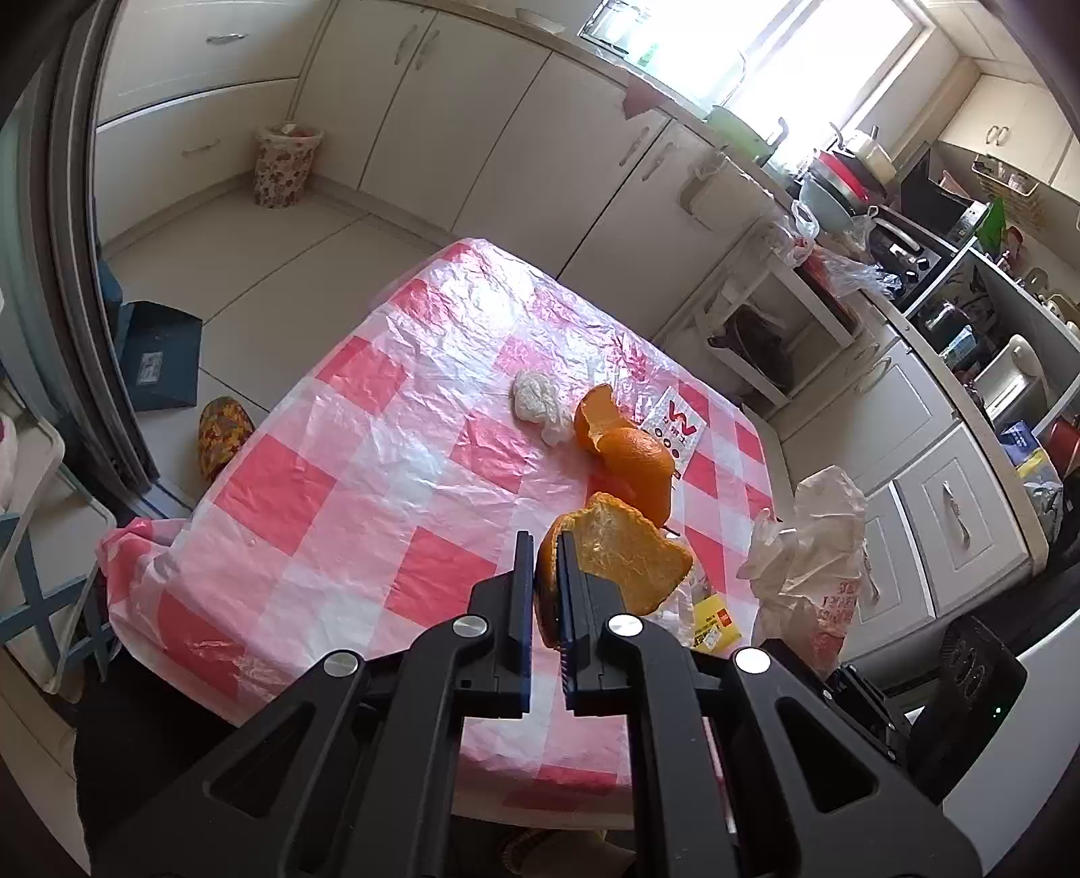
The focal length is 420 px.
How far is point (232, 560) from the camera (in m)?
0.163
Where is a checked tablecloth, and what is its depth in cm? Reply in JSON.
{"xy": [352, 473], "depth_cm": 23.3}
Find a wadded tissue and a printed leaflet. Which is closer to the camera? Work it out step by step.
Wadded tissue: at (537, 406), depth ≈ 33.8 cm
Printed leaflet: at (679, 429), depth ≈ 44.7 cm
Depths: 33.8 < 44.7
Closer to the camera: wadded tissue
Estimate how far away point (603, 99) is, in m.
0.819
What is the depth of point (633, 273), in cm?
116.3
